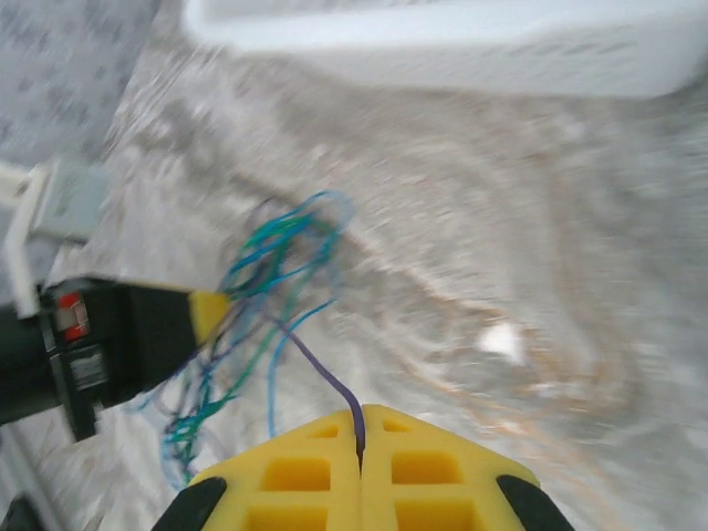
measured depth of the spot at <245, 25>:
7.5 in.
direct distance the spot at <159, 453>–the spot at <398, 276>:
9.1 in.
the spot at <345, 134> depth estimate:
11.4 in.
